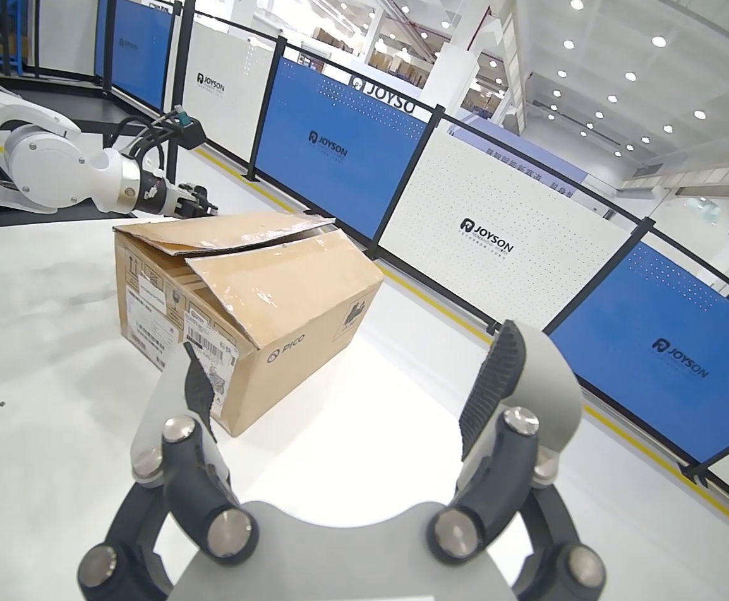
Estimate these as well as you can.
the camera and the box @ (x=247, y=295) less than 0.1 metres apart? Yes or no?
no
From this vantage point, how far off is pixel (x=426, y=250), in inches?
99.8 inches from the camera.
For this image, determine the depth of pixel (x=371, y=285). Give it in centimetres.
46.5 centimetres or so.
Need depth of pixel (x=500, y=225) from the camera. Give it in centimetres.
I'd estimate 221.8 centimetres.
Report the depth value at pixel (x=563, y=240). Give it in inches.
Roughly 81.3 inches from the viewpoint.
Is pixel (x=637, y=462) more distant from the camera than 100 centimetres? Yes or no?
yes
